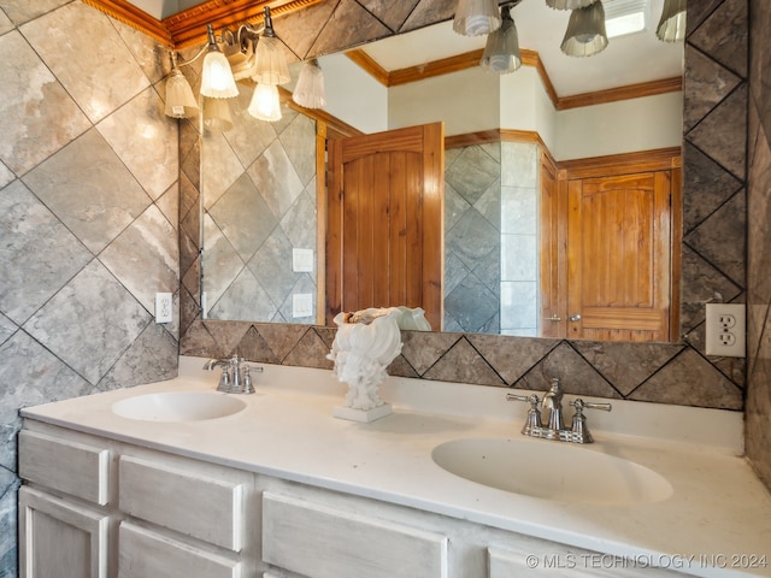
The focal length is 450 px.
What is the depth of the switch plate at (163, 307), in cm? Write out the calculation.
Endpoints: (163, 292), (163, 323)
Real span ≈ 12.1 cm
Apparent span = 323 - 292 = 31 px
Depth = focal length * real span / apparent span = 450 * 12.1 / 31 = 175.6 cm
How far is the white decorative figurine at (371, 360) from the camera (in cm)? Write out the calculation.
Endpoints: (372, 307), (372, 421)
Real span ≈ 30.4 cm
Apparent span = 421 - 307 = 114 px
Depth = focal length * real span / apparent span = 450 * 30.4 / 114 = 120.0 cm
